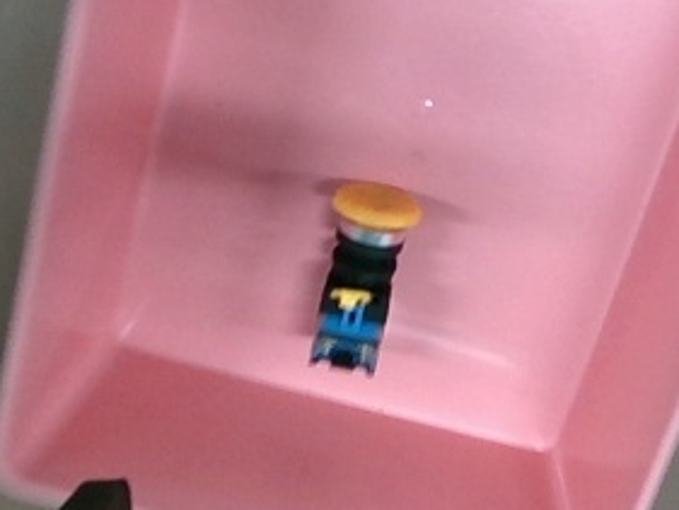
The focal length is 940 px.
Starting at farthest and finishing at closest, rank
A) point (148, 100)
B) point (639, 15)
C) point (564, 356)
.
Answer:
point (564, 356), point (148, 100), point (639, 15)

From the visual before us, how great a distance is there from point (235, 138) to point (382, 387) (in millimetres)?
138

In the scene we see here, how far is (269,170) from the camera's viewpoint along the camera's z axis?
0.42 m

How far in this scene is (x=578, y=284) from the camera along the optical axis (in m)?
0.43

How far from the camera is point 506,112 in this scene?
1.308ft

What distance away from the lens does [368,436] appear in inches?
17.49

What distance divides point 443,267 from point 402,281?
0.066 ft

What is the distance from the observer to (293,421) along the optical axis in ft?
1.45

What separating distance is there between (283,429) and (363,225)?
0.11 metres

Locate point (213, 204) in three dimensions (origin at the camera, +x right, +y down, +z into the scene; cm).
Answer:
(-5.5, -2.4, 43.0)

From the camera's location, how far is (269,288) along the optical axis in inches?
17.46

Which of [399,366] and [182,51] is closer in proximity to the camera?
[182,51]

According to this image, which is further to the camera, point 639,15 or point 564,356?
point 564,356

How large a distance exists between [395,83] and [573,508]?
202 millimetres

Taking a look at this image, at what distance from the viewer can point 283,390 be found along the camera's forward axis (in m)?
0.46

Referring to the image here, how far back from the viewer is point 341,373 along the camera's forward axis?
0.46 m

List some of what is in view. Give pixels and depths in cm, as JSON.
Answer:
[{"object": "tray", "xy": [119, 30], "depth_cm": 34.6}, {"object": "button", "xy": [366, 284], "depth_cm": 39.9}]

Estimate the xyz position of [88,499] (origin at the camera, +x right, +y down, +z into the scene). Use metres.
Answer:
(-0.037, 0.036, 0.152)
